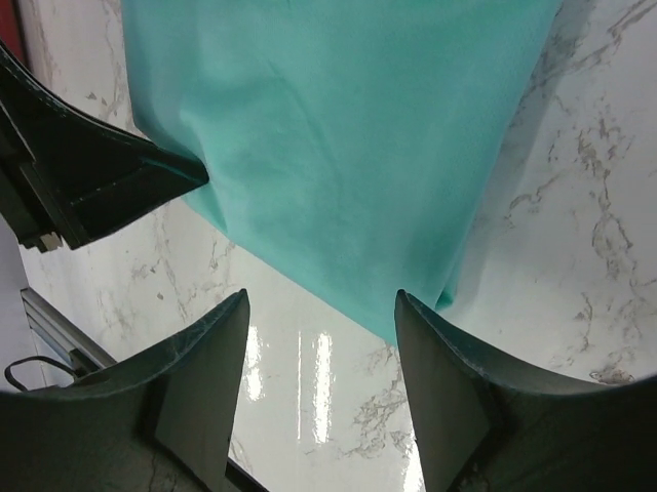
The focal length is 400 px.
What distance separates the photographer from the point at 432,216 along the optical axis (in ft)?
0.57

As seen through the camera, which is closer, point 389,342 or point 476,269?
point 476,269

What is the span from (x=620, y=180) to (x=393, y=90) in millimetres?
88

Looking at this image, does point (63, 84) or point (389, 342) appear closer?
point (389, 342)

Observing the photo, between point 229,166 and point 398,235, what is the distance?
0.10m

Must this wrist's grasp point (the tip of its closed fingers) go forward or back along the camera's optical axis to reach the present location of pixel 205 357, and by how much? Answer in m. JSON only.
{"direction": "back", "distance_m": 0.053}

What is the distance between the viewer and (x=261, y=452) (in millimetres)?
332

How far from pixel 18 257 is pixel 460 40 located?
790mm

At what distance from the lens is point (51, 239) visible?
0.20 meters

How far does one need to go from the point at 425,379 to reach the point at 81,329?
57.2 centimetres

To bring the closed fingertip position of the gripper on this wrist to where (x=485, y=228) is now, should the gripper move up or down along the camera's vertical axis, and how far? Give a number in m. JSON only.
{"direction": "up", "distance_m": 0.029}

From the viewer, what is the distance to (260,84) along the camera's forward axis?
20.2 cm

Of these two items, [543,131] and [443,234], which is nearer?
[543,131]

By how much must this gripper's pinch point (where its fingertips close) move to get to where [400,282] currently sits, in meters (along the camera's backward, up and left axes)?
(-0.037, 0.004, -0.036)

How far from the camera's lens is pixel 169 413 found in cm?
7.4

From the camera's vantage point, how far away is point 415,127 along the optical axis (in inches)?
6.48

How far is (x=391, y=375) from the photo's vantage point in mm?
220

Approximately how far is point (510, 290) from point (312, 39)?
13.8cm

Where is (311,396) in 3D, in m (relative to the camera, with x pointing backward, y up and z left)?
(-0.269, -0.100, 0.010)

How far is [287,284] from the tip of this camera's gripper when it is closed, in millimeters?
106

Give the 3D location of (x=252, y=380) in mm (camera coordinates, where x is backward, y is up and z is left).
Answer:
(-309, -103, 58)

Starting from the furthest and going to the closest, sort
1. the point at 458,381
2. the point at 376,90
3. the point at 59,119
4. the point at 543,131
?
the point at 59,119 → the point at 376,90 → the point at 543,131 → the point at 458,381

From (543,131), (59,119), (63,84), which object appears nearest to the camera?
(543,131)

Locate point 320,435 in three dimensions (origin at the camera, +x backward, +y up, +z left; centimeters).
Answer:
(-27.4, -12.9, 0.4)

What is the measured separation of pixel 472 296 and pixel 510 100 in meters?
0.08

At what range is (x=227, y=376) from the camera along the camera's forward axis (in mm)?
116

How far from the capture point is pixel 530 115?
0.14 meters
